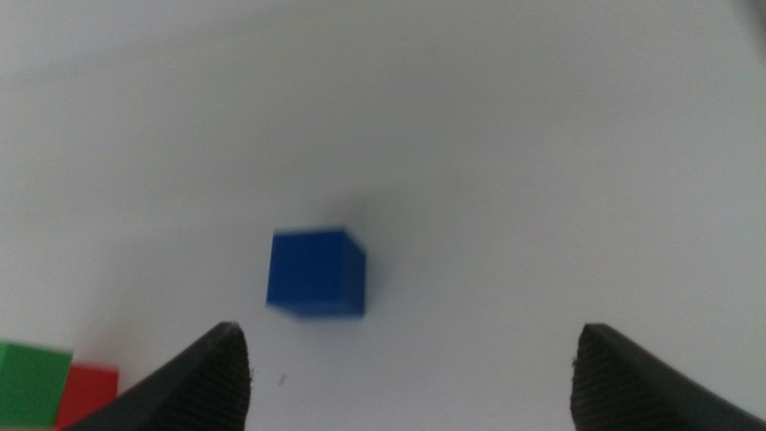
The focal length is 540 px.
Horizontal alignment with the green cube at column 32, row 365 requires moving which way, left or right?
left
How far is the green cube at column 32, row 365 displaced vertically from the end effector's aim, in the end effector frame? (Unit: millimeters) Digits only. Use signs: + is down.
118
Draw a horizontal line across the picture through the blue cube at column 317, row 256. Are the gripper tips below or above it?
below
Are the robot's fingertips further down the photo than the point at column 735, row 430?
no
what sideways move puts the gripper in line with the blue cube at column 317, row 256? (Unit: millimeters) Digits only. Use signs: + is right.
-47
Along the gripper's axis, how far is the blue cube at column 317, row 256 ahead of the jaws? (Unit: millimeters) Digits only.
213
